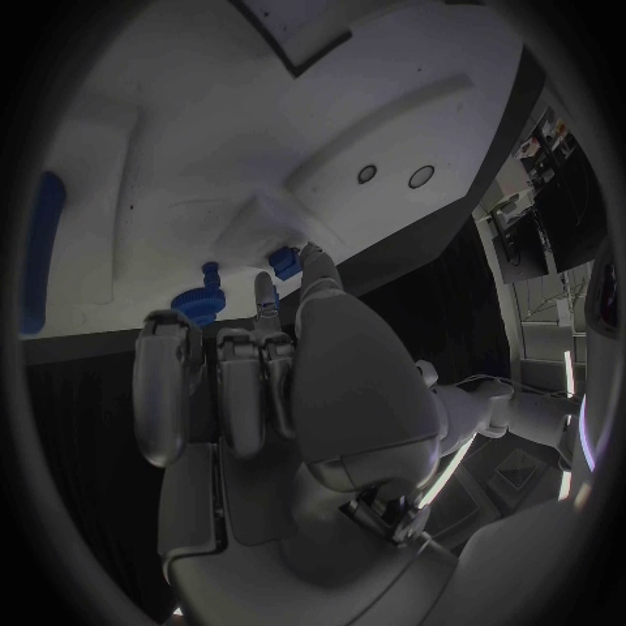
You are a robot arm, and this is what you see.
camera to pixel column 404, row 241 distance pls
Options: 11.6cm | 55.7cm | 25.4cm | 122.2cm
25.4cm

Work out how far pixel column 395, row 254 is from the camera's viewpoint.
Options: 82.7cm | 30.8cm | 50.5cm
30.8cm

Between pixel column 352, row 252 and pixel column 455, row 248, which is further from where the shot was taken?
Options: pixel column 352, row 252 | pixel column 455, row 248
pixel column 455, row 248

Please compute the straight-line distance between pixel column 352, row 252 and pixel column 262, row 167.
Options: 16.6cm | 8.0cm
16.6cm

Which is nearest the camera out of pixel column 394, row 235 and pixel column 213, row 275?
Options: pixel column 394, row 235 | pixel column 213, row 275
pixel column 213, row 275

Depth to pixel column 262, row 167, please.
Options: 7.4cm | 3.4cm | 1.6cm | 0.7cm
7.4cm

